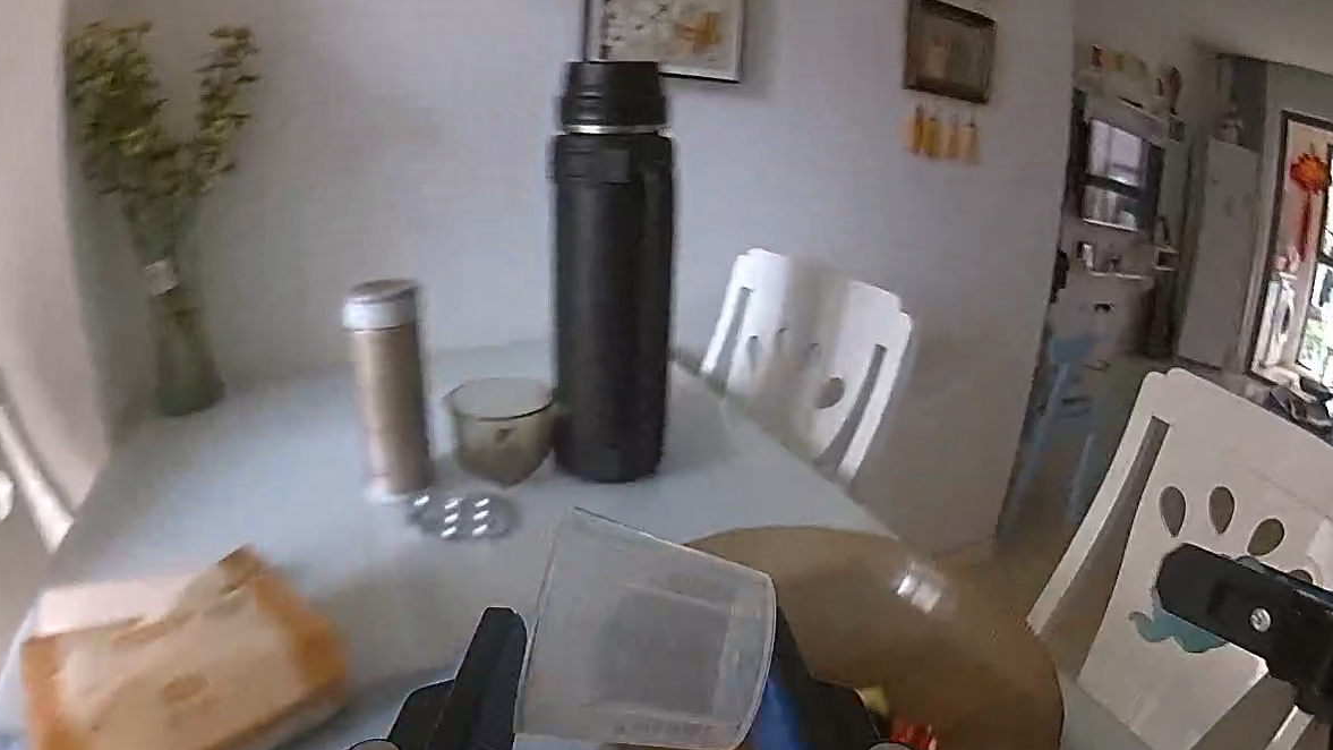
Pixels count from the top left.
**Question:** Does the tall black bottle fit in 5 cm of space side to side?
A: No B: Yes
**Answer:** A

